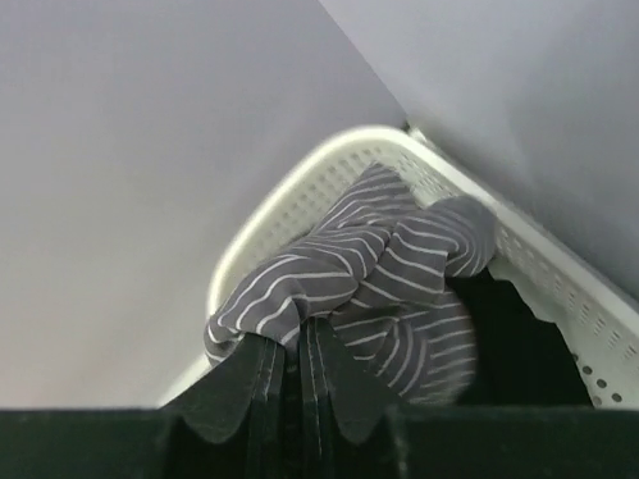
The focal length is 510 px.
camera depth of the white basket at (580, 302) (mm) ... 316
camera proximity pixel (380, 103) vs pixel (519, 122) ... pixel (519, 122)
pixel (179, 36) z-depth (mm) ... 344
pixel (516, 145) distance from lens (mm) ... 305
pixel (465, 67) camera range (mm) ... 271
more distant of pixel (615, 167) / pixel (246, 14) ... pixel (246, 14)
3D distance between pixel (380, 103) and pixel (246, 14) (mm) ... 167
